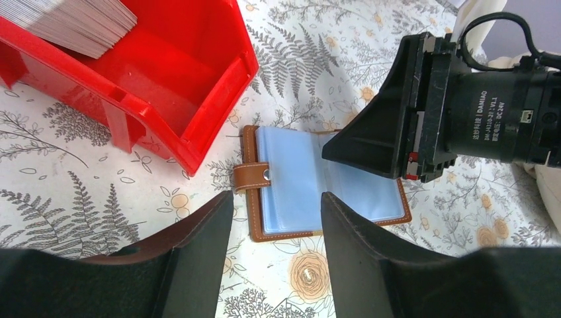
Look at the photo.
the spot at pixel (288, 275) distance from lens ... 0.24 m
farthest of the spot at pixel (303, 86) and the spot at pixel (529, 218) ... the spot at pixel (529, 218)
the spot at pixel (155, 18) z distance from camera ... 0.24 m
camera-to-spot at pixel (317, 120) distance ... 0.31 m
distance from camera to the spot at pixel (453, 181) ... 0.37 m
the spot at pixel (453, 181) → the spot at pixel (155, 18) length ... 0.39 m
